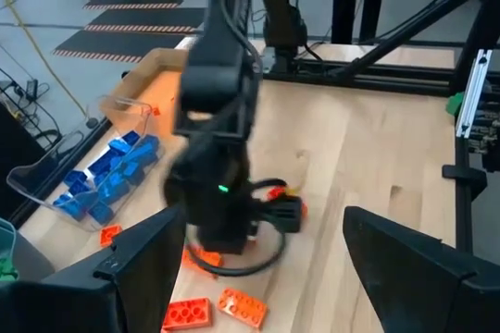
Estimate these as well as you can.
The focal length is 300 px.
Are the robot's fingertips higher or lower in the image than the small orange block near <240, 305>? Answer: higher
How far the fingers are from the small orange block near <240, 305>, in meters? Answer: ~0.353 m
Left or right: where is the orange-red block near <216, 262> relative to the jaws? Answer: left
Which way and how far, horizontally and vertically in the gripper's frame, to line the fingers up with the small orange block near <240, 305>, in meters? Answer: left by 0.005 m, then down by 0.266 m
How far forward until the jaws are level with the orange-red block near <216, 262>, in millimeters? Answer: ~288 mm
